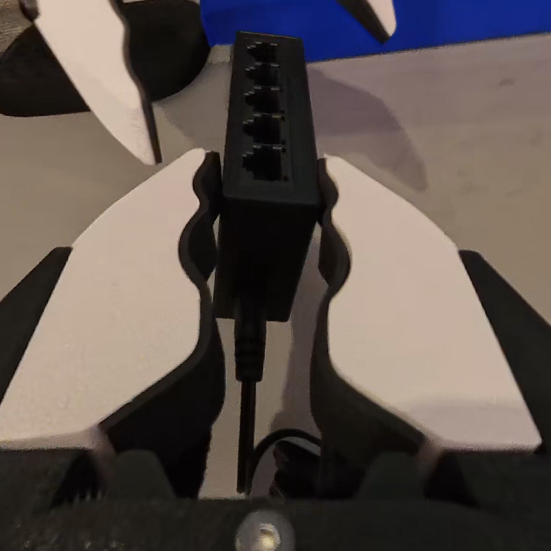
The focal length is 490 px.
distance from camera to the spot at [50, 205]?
about 0.309 m
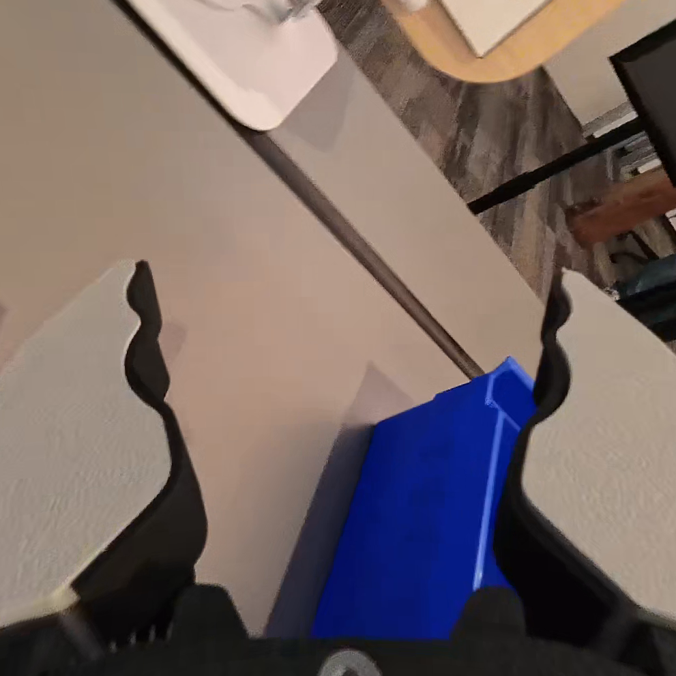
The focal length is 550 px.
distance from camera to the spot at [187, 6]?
about 0.334 m
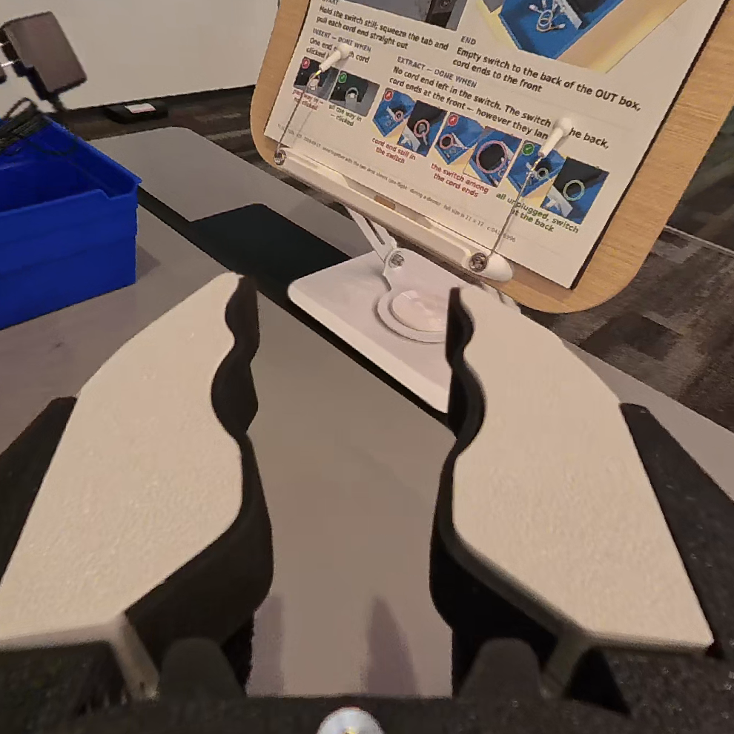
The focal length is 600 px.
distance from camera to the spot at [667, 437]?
about 0.088 m
